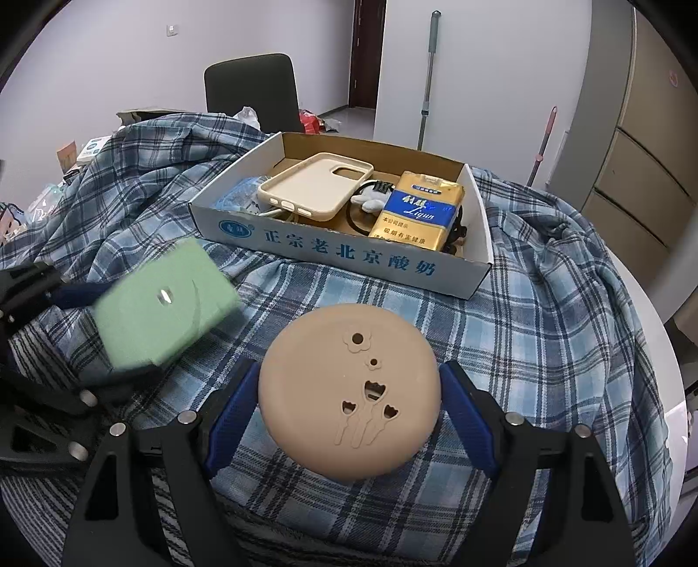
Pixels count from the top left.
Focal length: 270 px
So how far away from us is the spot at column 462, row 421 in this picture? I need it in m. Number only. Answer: 0.085
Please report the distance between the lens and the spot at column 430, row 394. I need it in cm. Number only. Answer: 10.3
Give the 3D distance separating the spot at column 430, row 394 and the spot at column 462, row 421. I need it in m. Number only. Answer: 0.021
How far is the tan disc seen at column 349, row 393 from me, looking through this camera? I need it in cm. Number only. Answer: 10.5
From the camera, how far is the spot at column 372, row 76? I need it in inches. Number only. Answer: 116.0
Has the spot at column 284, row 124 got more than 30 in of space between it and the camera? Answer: Yep
